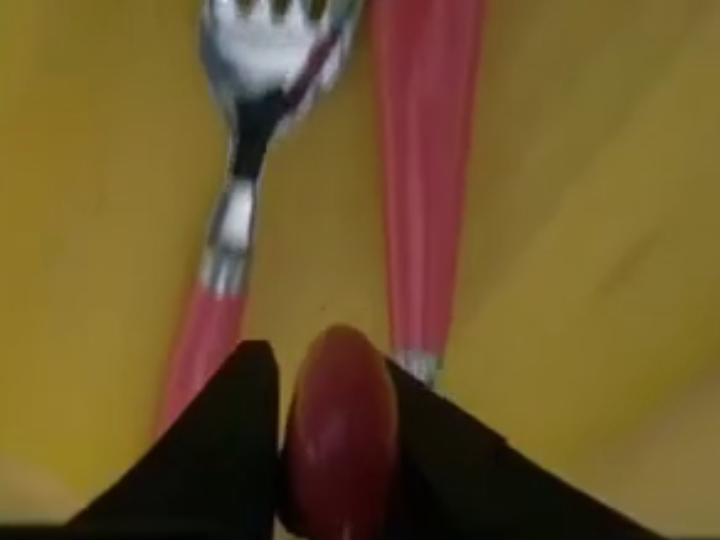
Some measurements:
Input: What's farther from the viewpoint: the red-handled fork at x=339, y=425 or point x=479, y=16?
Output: point x=479, y=16
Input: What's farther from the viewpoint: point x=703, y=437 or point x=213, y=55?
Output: point x=703, y=437
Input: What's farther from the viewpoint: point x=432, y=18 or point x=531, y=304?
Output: point x=531, y=304
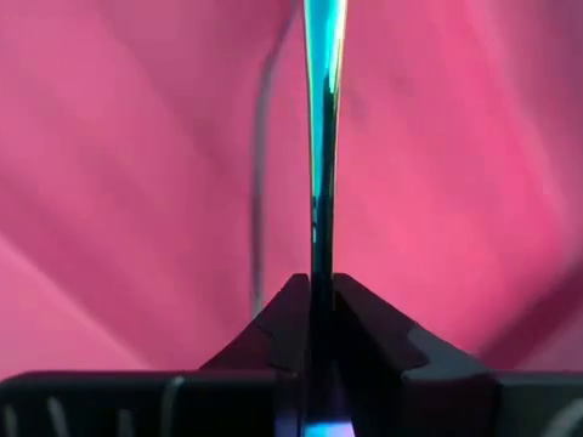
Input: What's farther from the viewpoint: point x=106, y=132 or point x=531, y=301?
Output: point x=531, y=301
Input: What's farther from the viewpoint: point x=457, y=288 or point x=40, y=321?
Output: point x=457, y=288
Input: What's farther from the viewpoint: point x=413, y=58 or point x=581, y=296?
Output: point x=581, y=296
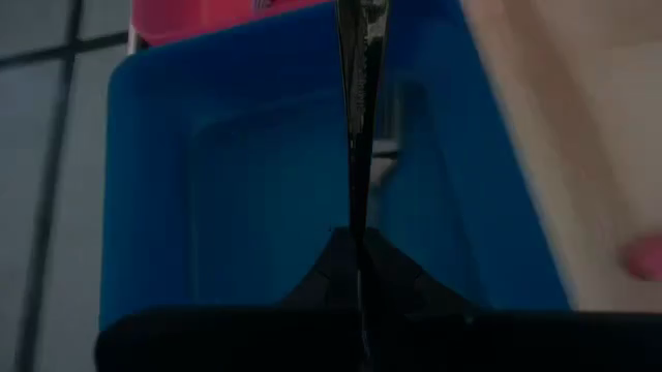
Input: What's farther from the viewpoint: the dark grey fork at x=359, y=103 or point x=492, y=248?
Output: point x=492, y=248
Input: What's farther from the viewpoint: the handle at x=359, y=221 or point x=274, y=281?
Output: point x=274, y=281
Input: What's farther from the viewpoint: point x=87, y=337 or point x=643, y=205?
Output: point x=87, y=337
